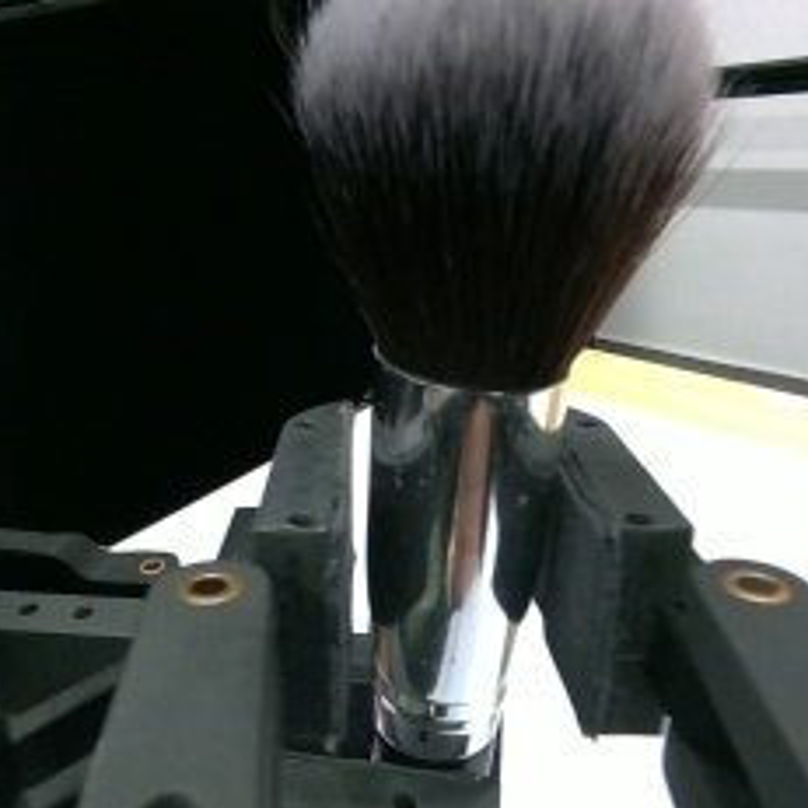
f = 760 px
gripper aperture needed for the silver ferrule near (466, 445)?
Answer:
The silver ferrule near (466, 445): about 2.0cm.
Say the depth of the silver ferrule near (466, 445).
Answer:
Somewhere near 8.1cm.
